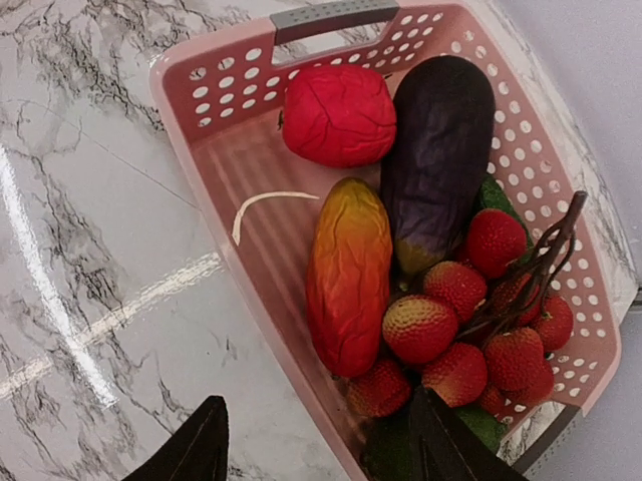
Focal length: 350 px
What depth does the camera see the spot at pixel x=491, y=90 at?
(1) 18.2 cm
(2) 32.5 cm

(1) 18.2 cm

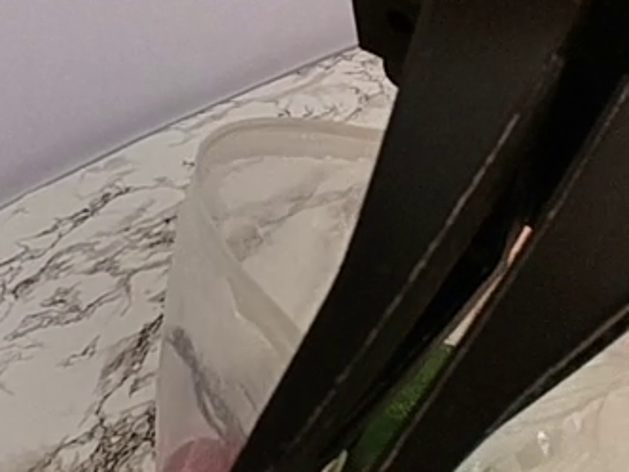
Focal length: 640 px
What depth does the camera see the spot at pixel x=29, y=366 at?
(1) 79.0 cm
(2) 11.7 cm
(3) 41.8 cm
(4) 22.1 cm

(3) 41.8 cm

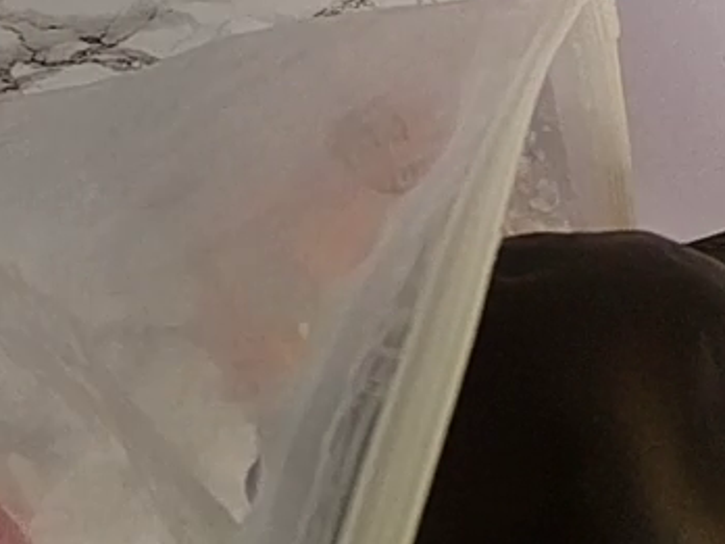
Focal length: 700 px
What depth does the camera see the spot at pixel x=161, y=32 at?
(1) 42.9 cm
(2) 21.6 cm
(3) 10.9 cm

(1) 42.9 cm

